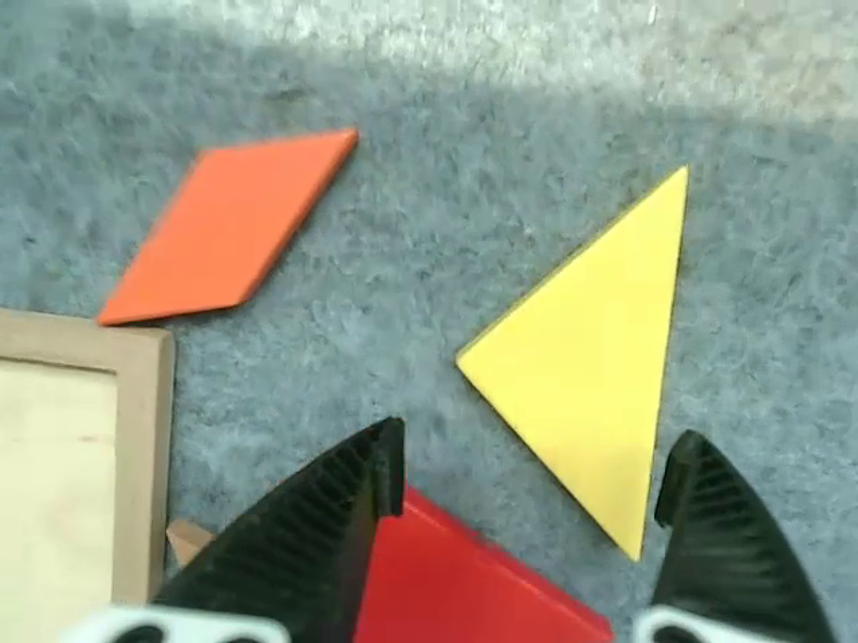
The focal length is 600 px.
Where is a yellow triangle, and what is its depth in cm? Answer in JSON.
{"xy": [567, 367], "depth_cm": 14.3}
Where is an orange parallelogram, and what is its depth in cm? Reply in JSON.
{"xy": [246, 197], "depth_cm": 13.7}
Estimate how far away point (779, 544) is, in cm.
8.9
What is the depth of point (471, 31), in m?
0.14
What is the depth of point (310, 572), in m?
0.09
